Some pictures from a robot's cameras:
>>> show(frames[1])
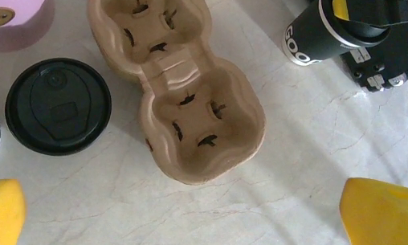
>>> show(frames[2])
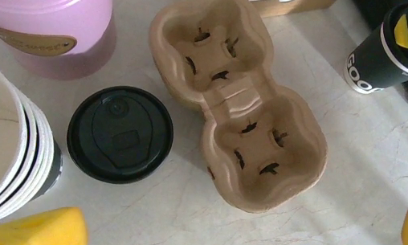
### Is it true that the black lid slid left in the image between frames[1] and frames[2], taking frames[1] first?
No.

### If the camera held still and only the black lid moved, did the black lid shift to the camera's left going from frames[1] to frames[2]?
No.

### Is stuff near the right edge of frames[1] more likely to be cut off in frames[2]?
Yes.

